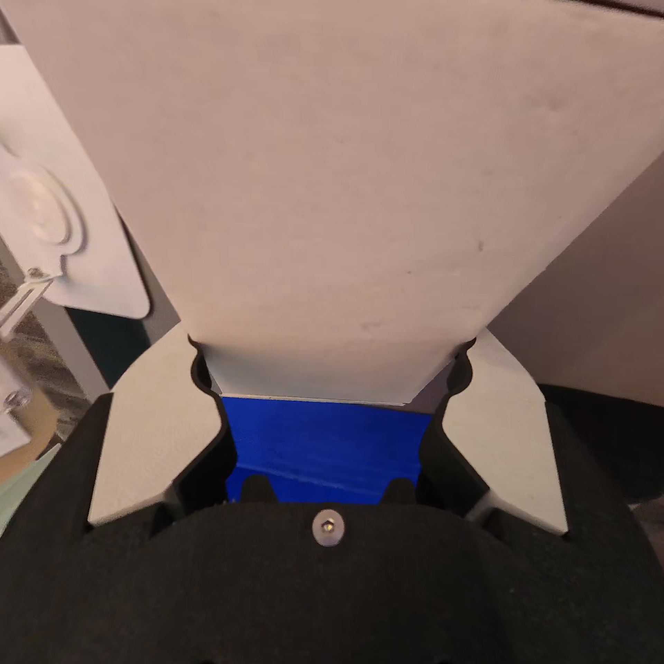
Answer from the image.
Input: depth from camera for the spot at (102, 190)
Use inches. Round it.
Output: From the viewpoint of this photo, the spot at (102, 190) is 10 inches away.
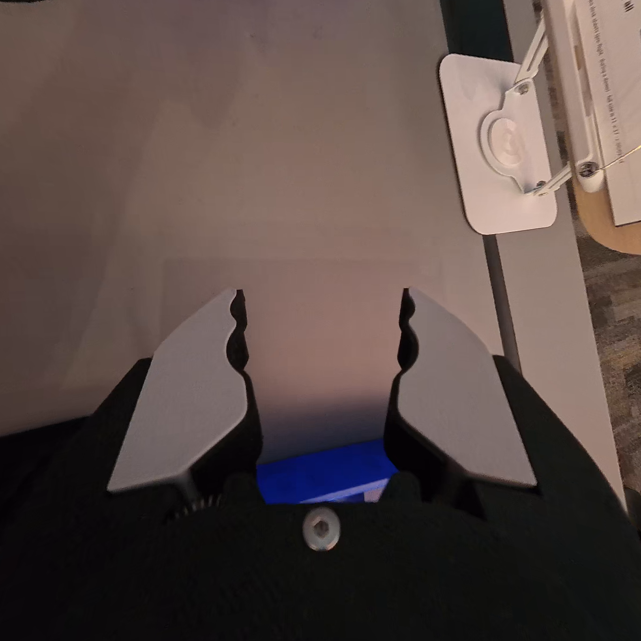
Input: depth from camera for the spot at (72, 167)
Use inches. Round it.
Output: From the viewpoint of this photo, the spot at (72, 167) is 10 inches away.
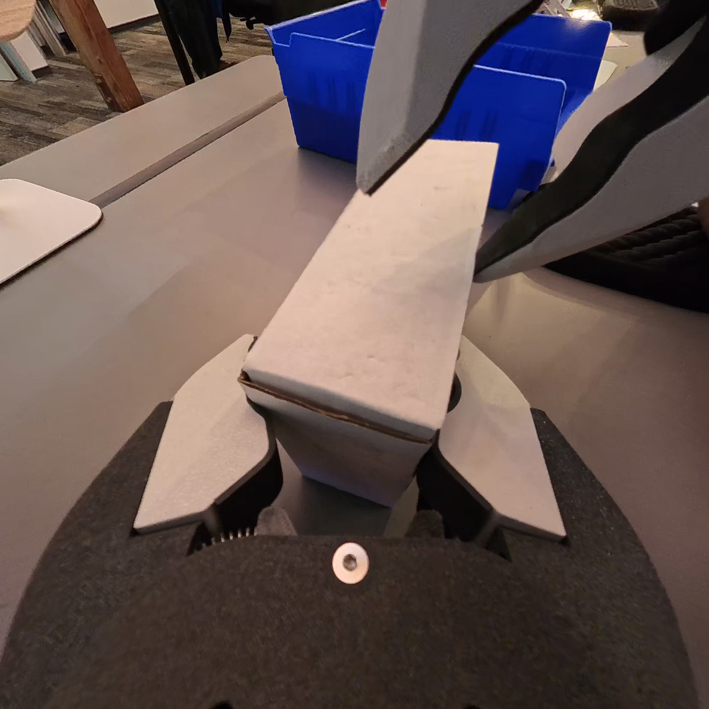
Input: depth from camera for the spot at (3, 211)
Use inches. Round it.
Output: From the viewpoint of this photo, the spot at (3, 211) is 11 inches away.
